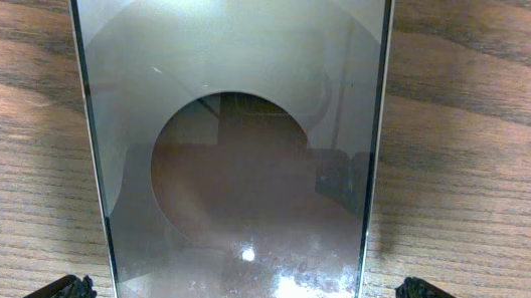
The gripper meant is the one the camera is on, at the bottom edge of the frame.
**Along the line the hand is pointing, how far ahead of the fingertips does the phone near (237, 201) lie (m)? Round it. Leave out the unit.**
0.01

